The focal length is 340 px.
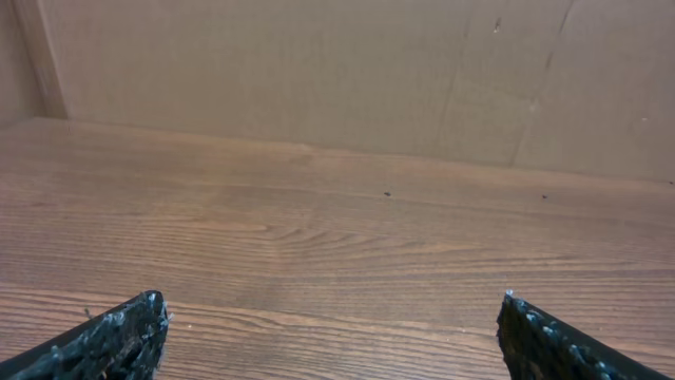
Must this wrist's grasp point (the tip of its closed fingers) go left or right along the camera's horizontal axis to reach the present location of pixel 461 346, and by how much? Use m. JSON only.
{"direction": "right", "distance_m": 0.103}

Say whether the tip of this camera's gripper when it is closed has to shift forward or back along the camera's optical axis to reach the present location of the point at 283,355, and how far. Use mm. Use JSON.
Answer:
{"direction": "forward", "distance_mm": 168}

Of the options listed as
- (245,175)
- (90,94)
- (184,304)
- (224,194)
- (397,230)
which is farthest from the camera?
(90,94)

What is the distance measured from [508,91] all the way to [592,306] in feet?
1.206

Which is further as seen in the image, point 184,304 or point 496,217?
point 496,217

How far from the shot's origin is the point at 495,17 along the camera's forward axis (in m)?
0.520

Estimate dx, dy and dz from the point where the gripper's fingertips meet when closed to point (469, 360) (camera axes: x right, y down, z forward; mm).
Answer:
(106, 102, 178)

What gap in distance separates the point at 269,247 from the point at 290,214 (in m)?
0.067

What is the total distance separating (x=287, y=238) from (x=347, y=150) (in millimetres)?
274

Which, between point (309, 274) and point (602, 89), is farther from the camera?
point (602, 89)

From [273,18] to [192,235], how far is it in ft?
1.178

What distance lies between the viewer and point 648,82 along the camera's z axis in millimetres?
557

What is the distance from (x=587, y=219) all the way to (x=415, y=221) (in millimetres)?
263

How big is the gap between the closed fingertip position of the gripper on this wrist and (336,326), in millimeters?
211

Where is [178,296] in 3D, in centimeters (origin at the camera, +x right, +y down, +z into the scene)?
(-14.1, 9.3, 30.1)

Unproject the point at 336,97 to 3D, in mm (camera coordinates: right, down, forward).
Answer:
(-3, -159, 586)

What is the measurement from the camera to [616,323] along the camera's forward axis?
32.2 centimetres

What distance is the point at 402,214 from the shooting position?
0.450 meters

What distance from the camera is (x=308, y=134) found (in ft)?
2.027

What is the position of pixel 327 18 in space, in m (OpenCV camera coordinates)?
(-0.018, -0.267, 0.528)

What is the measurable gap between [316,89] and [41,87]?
484mm

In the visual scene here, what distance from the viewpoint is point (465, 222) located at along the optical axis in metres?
0.449

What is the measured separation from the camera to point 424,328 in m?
0.297

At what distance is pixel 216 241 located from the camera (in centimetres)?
36.9

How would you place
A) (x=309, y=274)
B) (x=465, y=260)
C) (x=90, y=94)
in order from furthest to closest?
(x=90, y=94) > (x=465, y=260) > (x=309, y=274)

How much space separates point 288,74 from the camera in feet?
1.869

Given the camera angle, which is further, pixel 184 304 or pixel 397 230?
pixel 397 230
